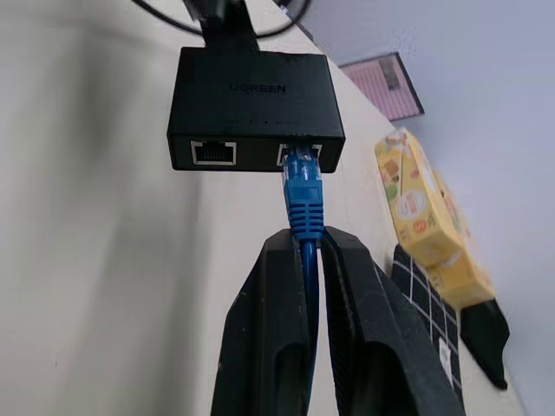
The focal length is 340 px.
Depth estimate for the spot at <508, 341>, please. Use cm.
57.5 cm
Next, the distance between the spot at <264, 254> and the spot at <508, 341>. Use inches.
26.5 in
